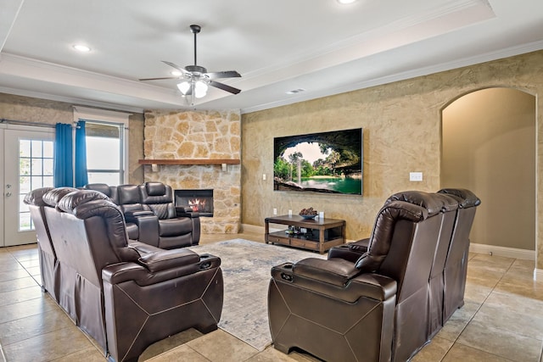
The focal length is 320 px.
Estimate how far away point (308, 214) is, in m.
5.543
